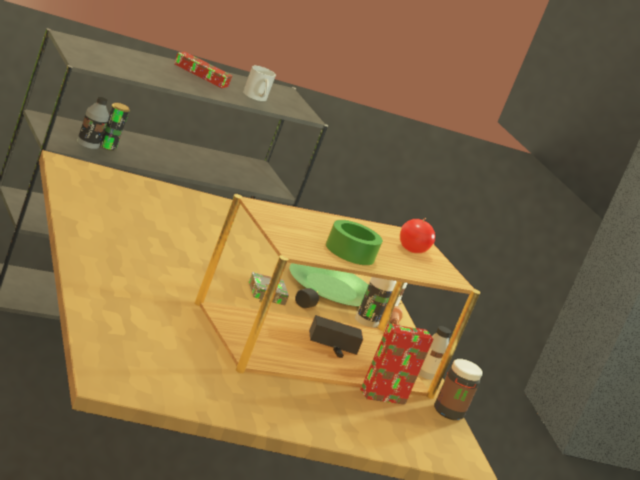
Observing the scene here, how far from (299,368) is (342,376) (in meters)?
0.099

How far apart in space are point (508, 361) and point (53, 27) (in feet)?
9.616

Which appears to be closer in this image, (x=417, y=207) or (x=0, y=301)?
(x=0, y=301)

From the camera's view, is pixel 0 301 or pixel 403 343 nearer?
pixel 403 343

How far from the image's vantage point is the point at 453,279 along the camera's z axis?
344.0 centimetres

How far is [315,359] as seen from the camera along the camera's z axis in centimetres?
345.5

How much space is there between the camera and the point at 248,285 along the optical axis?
3707mm

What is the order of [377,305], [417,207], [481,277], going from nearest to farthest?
[377,305]
[481,277]
[417,207]

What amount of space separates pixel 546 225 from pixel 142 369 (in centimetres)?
466.5

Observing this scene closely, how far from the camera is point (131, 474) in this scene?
14.084ft

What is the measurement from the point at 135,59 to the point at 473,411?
1.617 metres

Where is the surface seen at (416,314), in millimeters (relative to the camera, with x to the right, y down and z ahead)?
(352, 272, 6021)

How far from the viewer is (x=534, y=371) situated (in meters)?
5.684

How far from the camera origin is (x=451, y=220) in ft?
23.495

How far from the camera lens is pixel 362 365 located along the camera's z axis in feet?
11.527

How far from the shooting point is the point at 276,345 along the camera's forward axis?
344.9cm

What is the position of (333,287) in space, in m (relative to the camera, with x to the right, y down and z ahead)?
(0.032, 0.111, 3.867)
